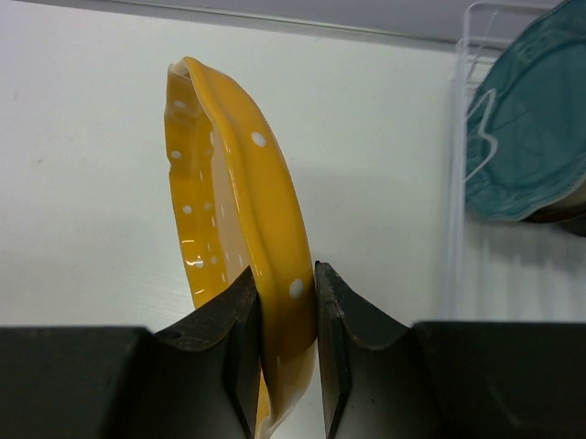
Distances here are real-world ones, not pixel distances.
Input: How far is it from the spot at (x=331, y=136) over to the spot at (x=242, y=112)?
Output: Around 33.2 centimeters
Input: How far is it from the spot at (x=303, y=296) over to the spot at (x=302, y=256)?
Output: Around 1.3 centimeters
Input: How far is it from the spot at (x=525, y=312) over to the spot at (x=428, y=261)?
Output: Around 10.1 centimeters
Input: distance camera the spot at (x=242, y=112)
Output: Around 13.6 centimeters
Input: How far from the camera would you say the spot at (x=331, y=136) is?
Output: Around 45.5 centimeters
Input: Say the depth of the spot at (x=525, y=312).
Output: Around 35.2 centimeters
